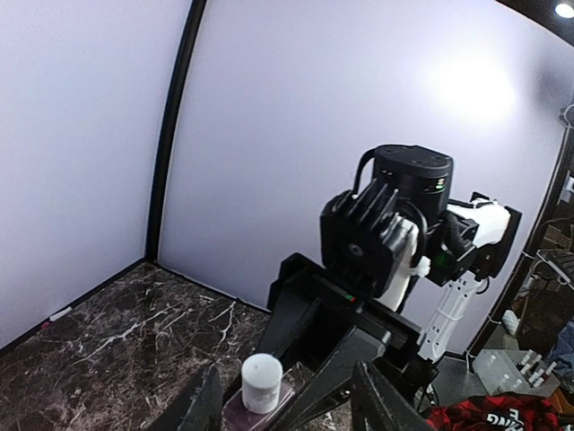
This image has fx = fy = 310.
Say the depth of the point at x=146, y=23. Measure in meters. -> 0.566 m.
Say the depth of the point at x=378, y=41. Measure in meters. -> 0.605 m.
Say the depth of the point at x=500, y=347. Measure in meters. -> 0.963 m.
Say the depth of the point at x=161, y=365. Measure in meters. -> 0.521 m.
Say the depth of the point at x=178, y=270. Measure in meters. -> 0.916 m.
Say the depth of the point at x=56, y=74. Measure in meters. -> 0.408 m.
